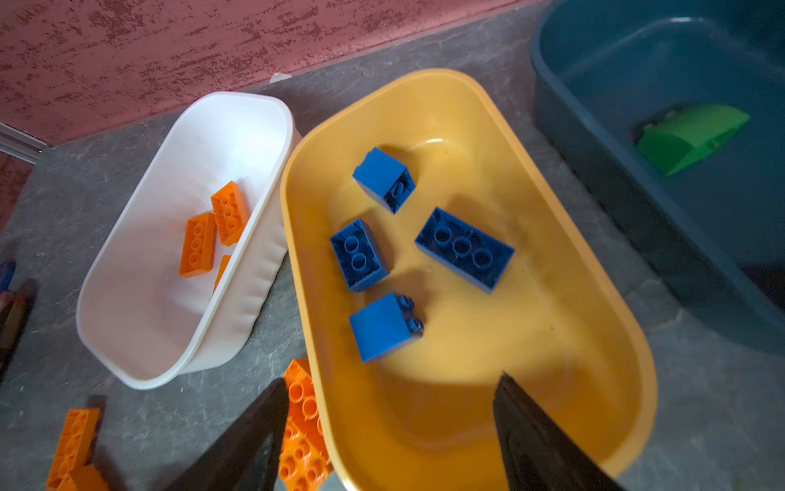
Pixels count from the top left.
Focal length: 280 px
Query: Hey, quick one: is the blue brick at pixel (382,176) or the blue lego at pixel (451,241) farther from the gripper's fingertips?
Result: The blue brick.
Query: The yellow container at pixel (554,329) won't move. To reach it, does the blue lego at pixel (451,241) go up or down in the image?
Result: Down.
Query: Is the gripper located right or left of the yellow container at pixel (554,329) in the camera view?
Result: Left.
